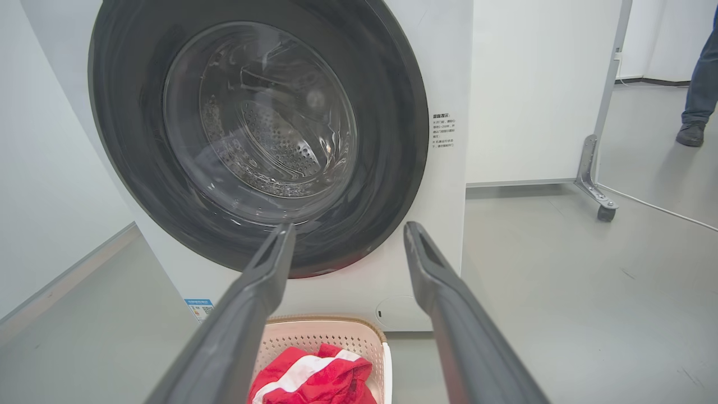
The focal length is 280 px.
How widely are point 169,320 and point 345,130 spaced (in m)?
0.765

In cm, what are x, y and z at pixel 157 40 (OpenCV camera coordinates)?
(-26.1, -23.7, 34.5)

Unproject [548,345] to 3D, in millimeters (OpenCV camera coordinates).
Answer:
(386, 251, 552)

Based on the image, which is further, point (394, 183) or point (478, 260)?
point (478, 260)

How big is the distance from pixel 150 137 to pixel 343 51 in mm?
324

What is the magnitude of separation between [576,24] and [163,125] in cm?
103.2

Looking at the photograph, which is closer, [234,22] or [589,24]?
[234,22]

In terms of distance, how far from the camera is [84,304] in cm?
89.9

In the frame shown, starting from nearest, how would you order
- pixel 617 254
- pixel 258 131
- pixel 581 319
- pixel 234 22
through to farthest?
pixel 234 22, pixel 258 131, pixel 581 319, pixel 617 254

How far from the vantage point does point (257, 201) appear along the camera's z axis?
495 mm

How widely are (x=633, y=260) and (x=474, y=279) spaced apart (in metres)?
0.421

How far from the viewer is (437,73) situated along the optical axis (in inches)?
13.56

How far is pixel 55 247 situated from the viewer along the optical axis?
878mm

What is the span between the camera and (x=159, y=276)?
38.68 inches

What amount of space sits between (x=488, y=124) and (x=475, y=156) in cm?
11.0

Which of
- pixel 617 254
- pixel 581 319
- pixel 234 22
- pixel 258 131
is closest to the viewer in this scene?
pixel 234 22

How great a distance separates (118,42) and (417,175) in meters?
0.431

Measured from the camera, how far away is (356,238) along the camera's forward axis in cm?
46.3

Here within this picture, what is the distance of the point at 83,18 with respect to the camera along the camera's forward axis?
0.343 meters

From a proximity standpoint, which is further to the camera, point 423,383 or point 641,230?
point 641,230

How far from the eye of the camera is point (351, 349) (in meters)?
0.523

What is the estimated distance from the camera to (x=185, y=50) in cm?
36.2

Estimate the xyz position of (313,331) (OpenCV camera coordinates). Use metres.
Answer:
(-0.087, 0.205, 0.522)
